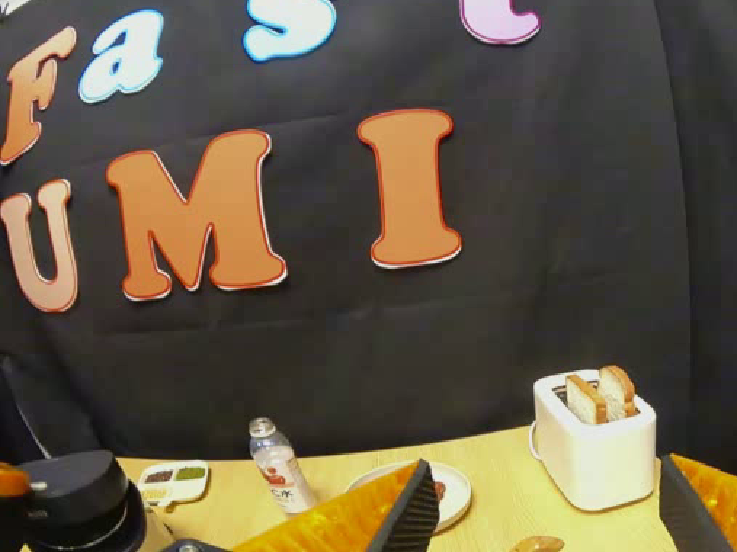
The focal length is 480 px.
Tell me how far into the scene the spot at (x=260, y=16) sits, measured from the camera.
0.719 meters
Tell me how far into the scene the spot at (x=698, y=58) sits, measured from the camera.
0.614 meters
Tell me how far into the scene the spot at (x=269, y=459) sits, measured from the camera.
0.563 meters
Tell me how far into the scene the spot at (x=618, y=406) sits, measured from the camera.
0.444 meters
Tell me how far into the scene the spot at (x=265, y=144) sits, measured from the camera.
0.749 meters
